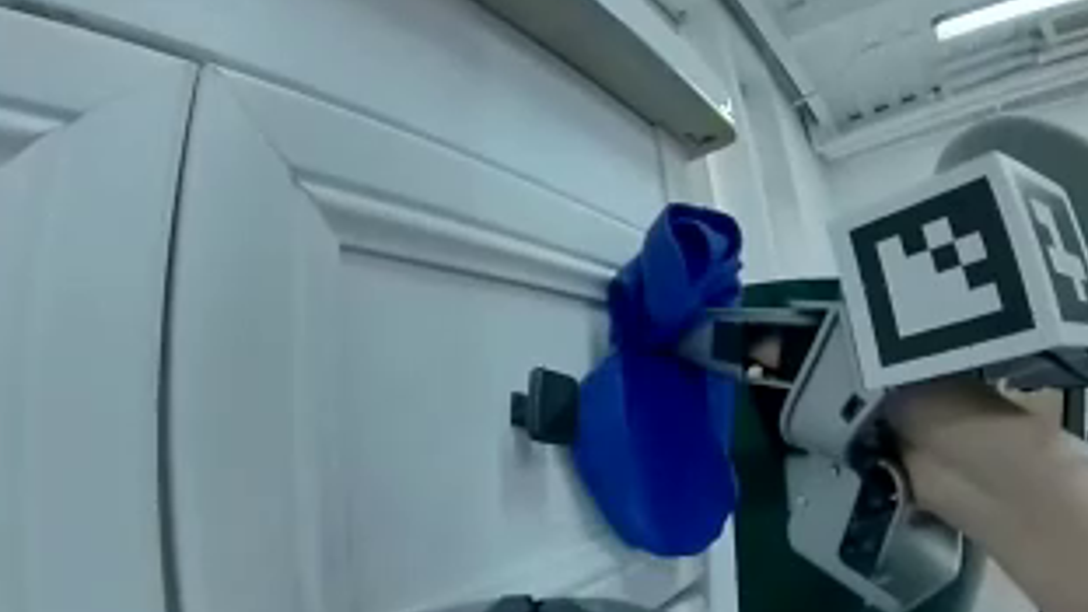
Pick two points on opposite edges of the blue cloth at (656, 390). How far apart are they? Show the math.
True size ≈ 16.6 cm
Edges: (654, 554), (660, 218)
Apparent size = sqrt((660 - 654)^2 + (554 - 218)^2) = 336 px
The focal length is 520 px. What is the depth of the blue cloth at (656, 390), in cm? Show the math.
Depth = focal length * true size / apparent size = 520 * 16.6 / 336 = 25.7 cm
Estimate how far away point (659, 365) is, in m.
0.262
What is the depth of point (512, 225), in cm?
22.9
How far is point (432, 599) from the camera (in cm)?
17.5
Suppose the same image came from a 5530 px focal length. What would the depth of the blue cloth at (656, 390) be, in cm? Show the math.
Depth = focal length * true size / apparent size = 5530 * 16.6 / 336 = 273.2 cm
